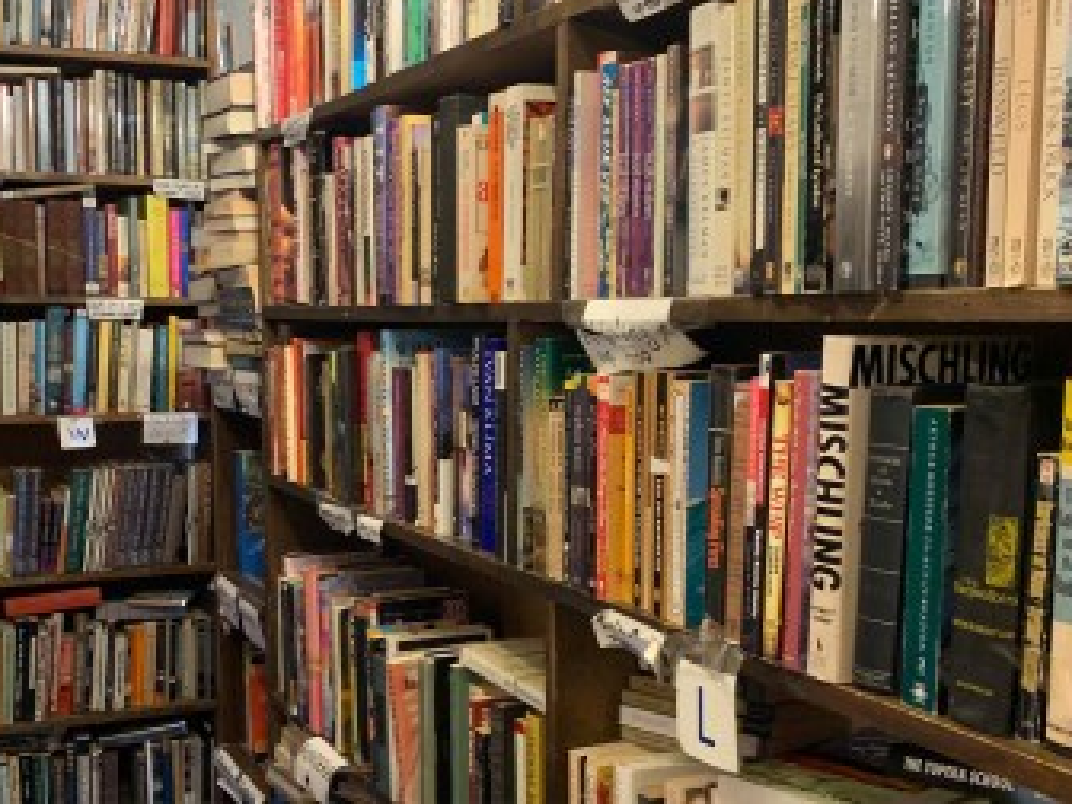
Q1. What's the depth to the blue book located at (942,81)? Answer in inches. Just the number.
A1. 44.0

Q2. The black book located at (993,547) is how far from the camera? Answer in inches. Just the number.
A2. 43.4

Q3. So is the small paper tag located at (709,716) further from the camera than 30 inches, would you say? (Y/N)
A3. Y

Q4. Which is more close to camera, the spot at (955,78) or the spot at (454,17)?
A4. spot at (955,78)

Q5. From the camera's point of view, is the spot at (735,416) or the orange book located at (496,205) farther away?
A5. orange book located at (496,205)

